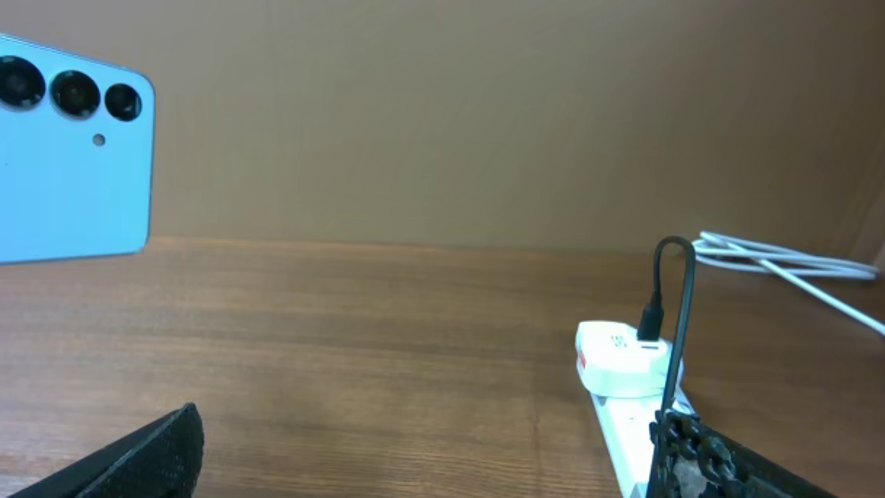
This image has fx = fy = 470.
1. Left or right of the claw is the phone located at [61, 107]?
left
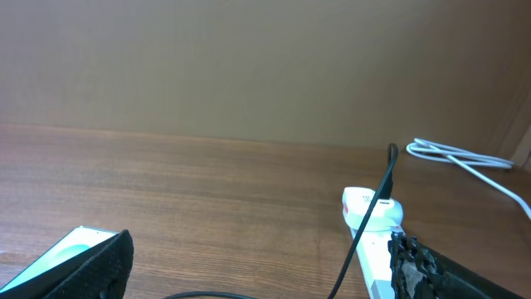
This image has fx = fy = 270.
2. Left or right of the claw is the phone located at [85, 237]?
left
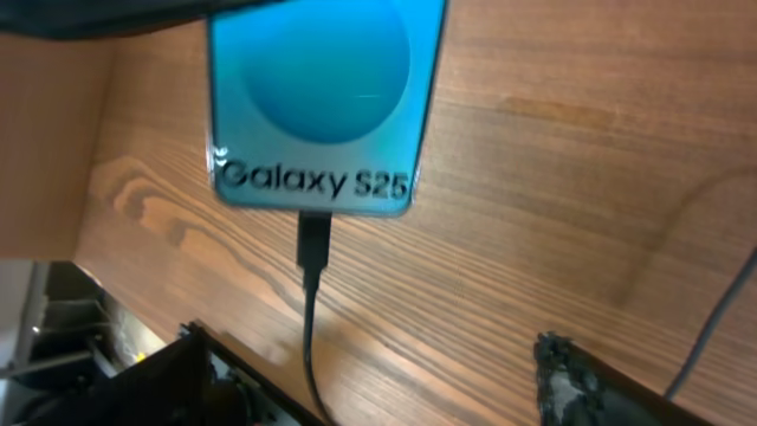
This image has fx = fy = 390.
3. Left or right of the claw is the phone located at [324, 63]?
left
